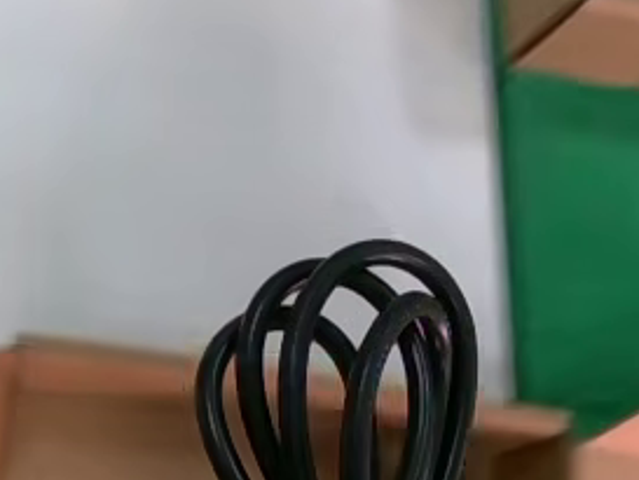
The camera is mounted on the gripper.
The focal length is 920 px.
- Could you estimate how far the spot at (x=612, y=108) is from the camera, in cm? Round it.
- about 40 cm
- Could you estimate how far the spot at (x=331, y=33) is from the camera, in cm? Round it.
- about 37 cm
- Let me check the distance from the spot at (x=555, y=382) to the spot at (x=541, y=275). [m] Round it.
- about 0.04 m
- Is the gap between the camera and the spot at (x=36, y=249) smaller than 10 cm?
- no
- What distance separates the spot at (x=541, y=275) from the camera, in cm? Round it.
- about 37 cm
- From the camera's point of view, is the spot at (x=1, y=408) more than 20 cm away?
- yes
